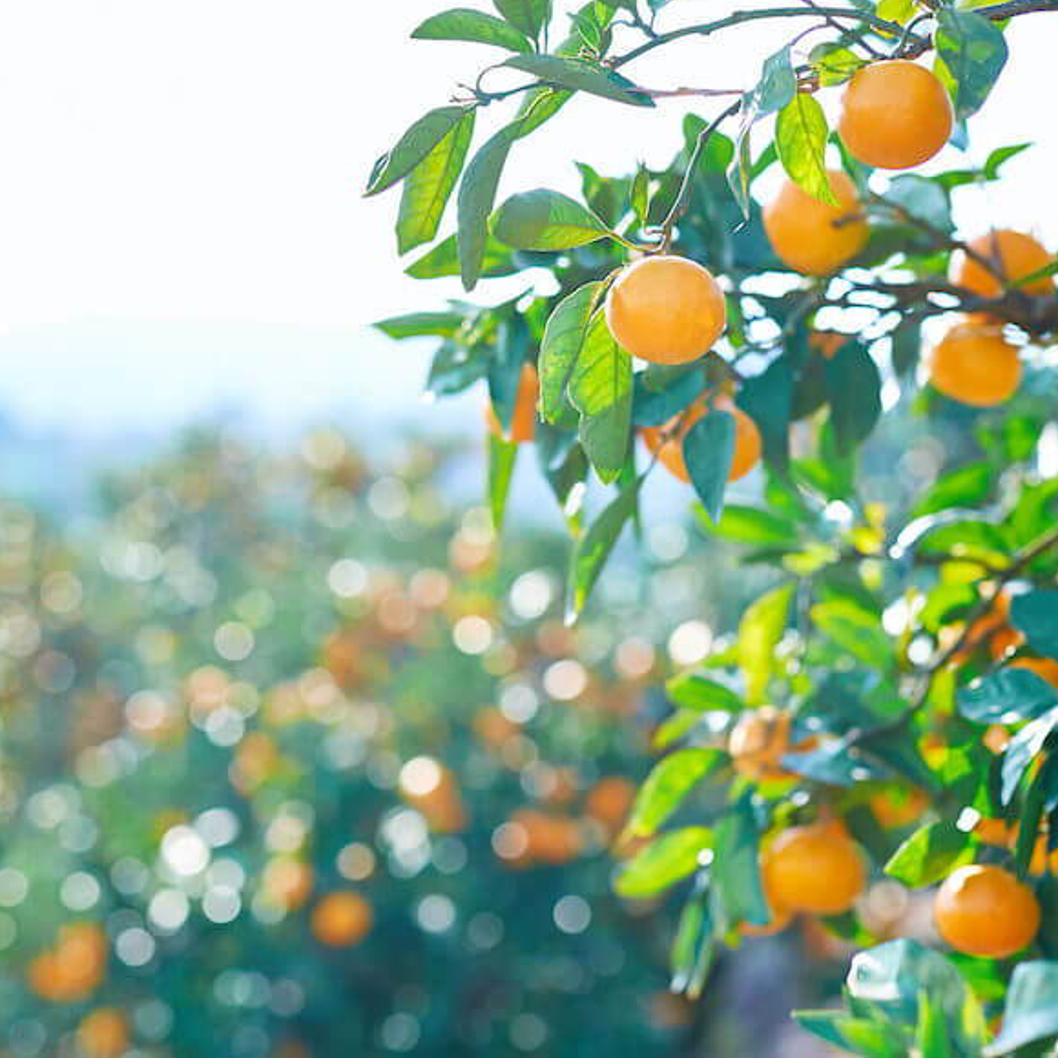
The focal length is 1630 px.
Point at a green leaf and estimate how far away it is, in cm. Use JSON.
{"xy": [602, 398], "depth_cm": 92.9}
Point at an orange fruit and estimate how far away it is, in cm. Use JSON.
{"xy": [894, 115], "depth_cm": 85.8}
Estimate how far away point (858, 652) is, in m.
1.23
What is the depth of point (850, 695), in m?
1.17
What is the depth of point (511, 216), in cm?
91.0
